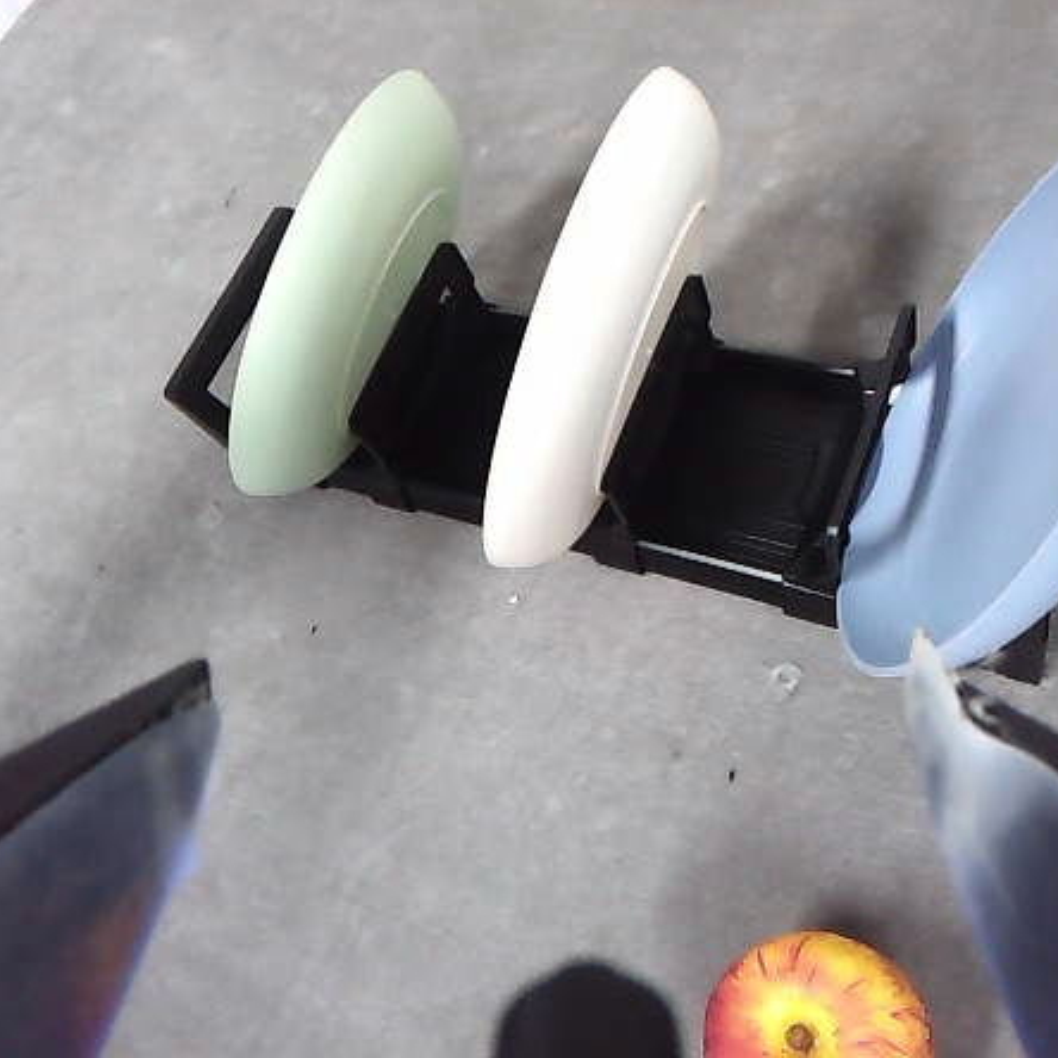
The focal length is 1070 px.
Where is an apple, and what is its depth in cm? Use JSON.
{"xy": [813, 997], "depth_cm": 32.6}
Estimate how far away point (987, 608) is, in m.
0.28
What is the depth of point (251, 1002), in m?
0.44
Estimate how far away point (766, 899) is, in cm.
40.0
